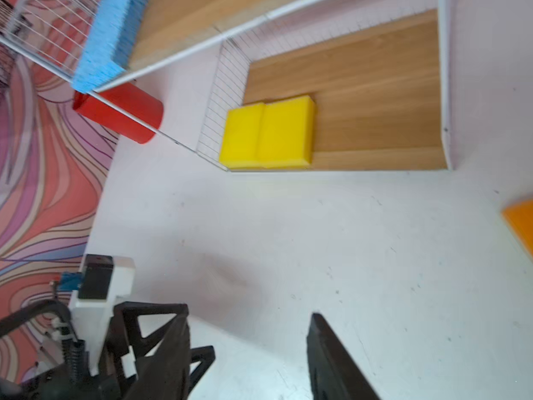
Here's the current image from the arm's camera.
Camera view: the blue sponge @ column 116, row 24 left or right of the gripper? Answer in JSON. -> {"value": "left"}
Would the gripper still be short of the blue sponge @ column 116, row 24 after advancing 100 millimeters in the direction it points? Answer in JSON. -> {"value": true}
